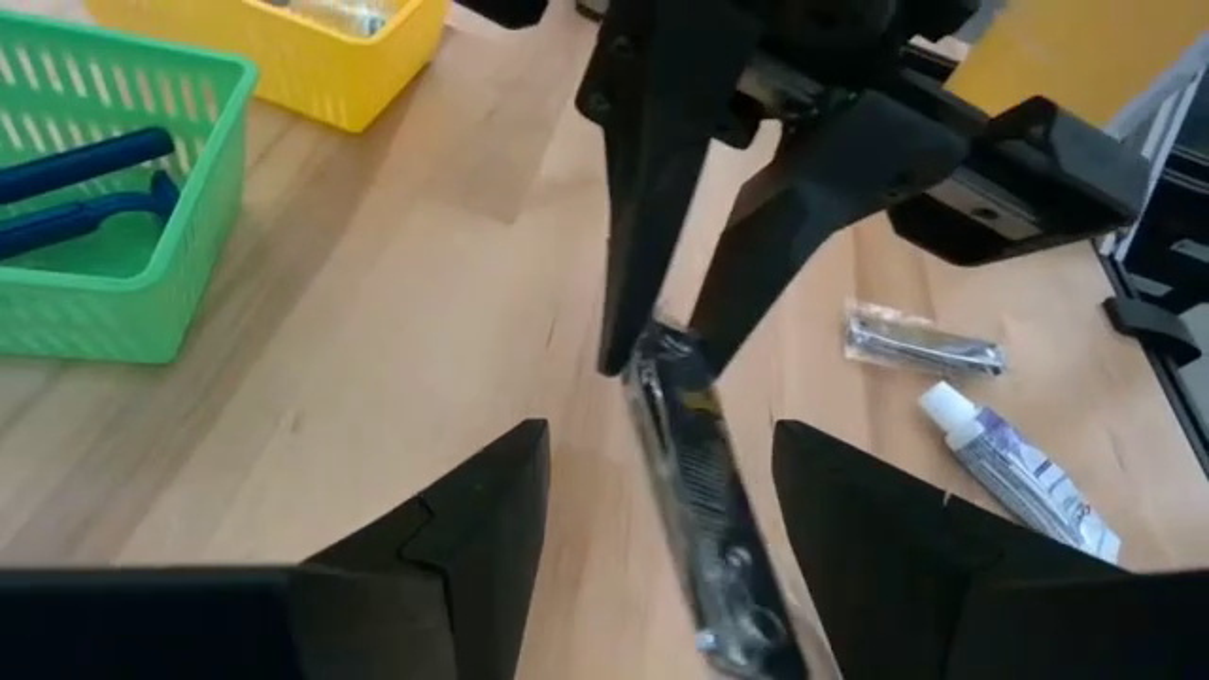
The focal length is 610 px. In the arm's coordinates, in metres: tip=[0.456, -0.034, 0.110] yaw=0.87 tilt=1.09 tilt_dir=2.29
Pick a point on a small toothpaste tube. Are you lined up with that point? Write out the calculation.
Small toothpaste tube: pixel (1009, 465)
Spot straight below the gripper: (666, 452)
Gap right in the picture ~ 0.191 m
Gap up in the picture ~ 0.075 m (measured parallel to the ground, though from here the point appears below the landing spot)
Picture right, in the arm's axes = (cos(yaw), sin(yaw)) = (cos(0.87), sin(0.87)) = (0.645, 0.764)
Picture up, in the arm's axes = (-sin(yaw), cos(yaw)) = (-0.764, 0.645)
Move = gap right * picture right + gap up * picture up = 0.191 * (0.645, 0.764) + 0.075 * (-0.764, 0.645) = (0.066, 0.194) m
New position = tip + move = (0.456, -0.034) + (0.066, 0.194) = (0.522, 0.160) m
Length of the move = sqrt(0.066**2 + 0.194**2) = 0.205 m
Lined up (within 0.02 m)? 0.205 >= 0.02, so no
